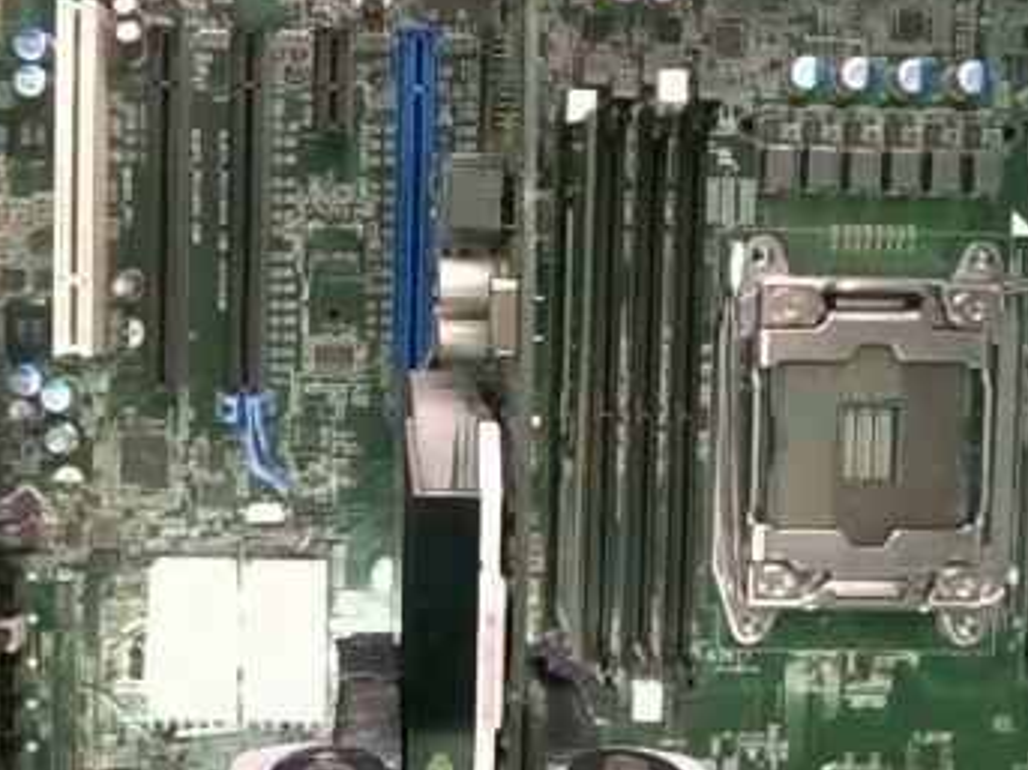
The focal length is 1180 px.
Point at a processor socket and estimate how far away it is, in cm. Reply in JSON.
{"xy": [861, 393], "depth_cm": 29.6}
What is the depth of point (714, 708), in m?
0.302
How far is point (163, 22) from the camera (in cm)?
29.4
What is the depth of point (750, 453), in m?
0.297
